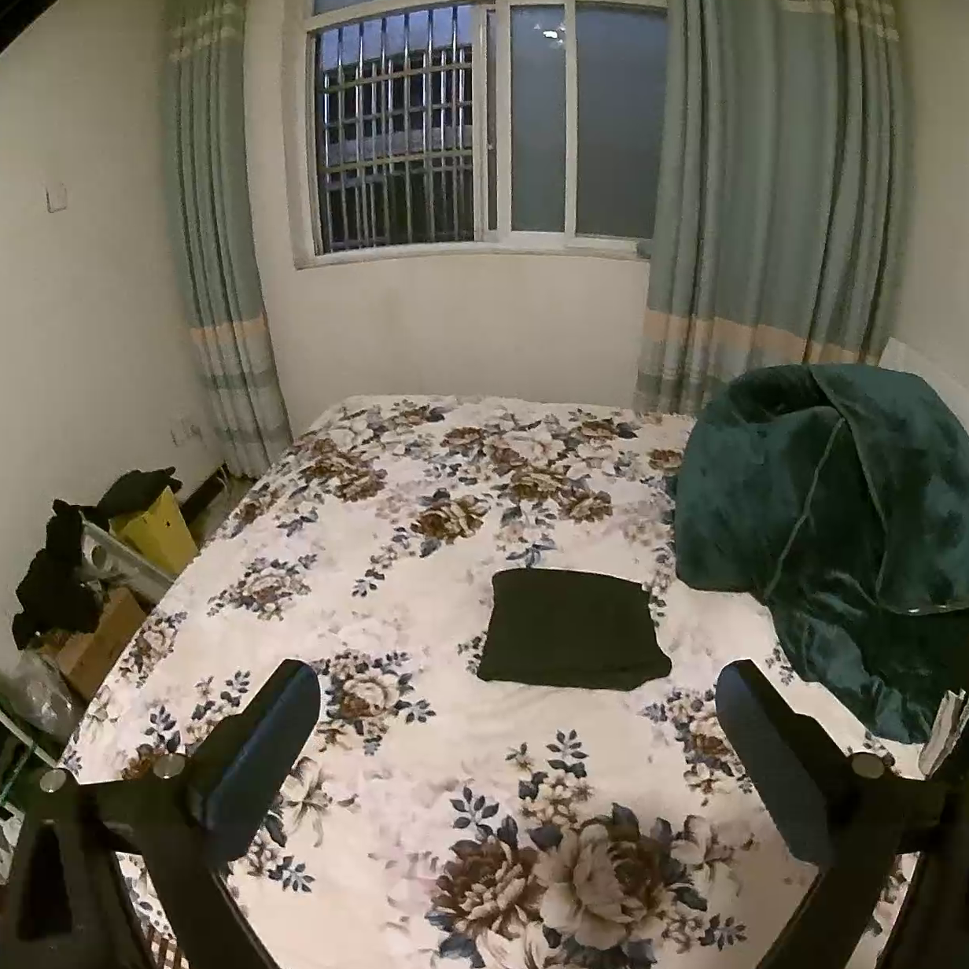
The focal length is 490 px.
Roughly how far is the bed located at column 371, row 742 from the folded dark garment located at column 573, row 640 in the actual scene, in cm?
approximately 39.0cm

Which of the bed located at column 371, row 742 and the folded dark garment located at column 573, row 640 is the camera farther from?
the folded dark garment

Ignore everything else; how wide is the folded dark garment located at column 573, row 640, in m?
approximately 0.308m

